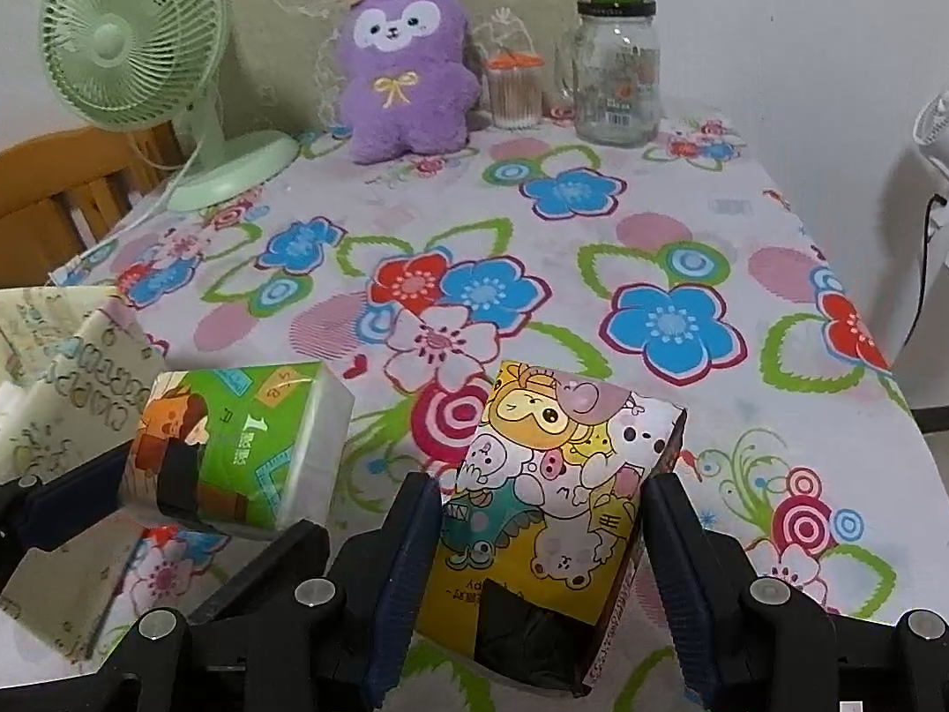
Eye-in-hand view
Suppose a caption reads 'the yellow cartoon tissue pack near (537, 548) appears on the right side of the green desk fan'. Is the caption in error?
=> no
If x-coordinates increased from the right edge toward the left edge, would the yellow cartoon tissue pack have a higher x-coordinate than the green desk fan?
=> no
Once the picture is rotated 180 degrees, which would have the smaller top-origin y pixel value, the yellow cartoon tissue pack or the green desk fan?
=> the yellow cartoon tissue pack
